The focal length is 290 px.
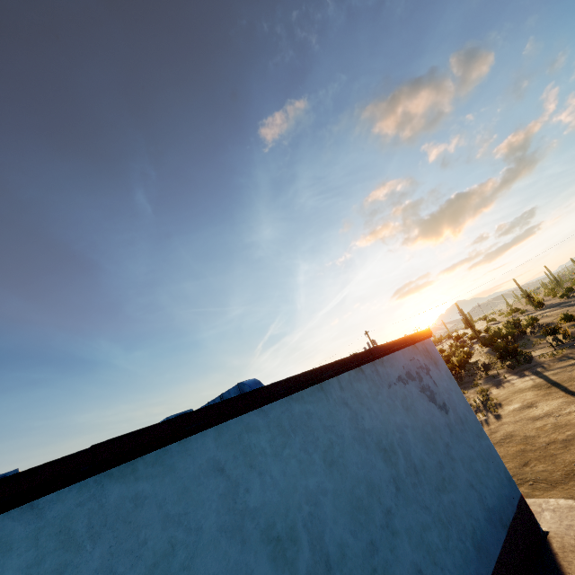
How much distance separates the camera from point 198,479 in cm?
330

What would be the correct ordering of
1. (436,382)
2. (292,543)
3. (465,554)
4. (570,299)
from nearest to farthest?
(292,543)
(465,554)
(436,382)
(570,299)

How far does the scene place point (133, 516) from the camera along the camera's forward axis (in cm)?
284

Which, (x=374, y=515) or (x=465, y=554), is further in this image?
(x=465, y=554)

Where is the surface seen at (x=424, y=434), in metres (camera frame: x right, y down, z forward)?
(2.83, 3.04, 5.94)

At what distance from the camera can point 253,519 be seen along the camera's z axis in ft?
11.2

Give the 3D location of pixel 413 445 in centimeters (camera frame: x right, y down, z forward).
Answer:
(246, 307, 560)

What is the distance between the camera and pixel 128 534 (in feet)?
9.02

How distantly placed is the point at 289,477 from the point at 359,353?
110 inches

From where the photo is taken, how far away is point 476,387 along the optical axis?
74.9 ft

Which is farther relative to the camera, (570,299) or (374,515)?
(570,299)

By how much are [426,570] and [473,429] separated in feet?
12.2

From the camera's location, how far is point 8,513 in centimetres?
241

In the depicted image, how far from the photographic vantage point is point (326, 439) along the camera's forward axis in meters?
4.54

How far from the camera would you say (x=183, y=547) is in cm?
293

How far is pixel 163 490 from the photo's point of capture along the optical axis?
3068 millimetres

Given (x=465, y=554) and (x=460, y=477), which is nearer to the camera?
(x=465, y=554)

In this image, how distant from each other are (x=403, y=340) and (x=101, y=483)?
6448mm

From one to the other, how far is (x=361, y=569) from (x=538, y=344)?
115ft

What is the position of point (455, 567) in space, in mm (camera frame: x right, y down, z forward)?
(2732, 4563, 4688)

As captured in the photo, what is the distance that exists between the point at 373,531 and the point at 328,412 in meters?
1.68

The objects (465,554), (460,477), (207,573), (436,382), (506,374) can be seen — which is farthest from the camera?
(506,374)

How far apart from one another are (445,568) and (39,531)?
562 cm
